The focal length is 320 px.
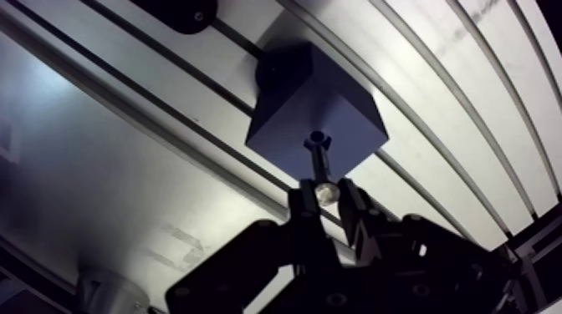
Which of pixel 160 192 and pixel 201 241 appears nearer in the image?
pixel 160 192

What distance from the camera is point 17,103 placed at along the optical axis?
0.295m

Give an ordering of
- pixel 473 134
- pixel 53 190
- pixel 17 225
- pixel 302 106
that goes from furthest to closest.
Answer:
pixel 17 225 > pixel 53 190 > pixel 473 134 > pixel 302 106

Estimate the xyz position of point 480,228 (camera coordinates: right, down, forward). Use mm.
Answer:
(291, 94, 365)

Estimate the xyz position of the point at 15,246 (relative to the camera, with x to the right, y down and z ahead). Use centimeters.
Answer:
(-54.8, 18.8, 51.6)

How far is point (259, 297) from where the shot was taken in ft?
1.581

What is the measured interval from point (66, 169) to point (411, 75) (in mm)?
404

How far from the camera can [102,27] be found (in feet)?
0.823

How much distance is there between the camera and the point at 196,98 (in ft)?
0.956

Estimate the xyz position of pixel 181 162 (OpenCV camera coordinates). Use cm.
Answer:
(-9.0, 0.2, 32.4)

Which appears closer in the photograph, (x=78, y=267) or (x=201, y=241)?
(x=201, y=241)

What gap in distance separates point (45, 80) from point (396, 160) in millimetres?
381

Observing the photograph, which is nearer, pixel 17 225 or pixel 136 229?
pixel 136 229

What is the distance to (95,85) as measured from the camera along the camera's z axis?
28.7 cm

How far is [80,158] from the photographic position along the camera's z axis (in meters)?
0.337

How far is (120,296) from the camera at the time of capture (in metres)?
0.474

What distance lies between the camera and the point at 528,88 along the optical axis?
240 mm

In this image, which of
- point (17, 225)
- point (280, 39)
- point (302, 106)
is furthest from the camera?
point (17, 225)

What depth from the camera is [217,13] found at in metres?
0.240

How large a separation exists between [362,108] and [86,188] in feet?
1.135

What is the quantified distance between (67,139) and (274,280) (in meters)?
0.341

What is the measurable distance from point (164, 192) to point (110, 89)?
13.2cm

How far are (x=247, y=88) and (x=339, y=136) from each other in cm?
10.3
